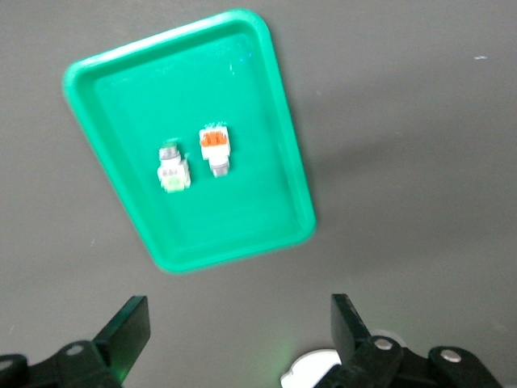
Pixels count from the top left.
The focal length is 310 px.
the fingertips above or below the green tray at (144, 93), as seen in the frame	Below.
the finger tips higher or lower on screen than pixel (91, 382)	Higher.
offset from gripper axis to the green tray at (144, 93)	Left 14.5 centimeters, up 17.7 centimeters.
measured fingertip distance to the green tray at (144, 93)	35.0 centimeters.
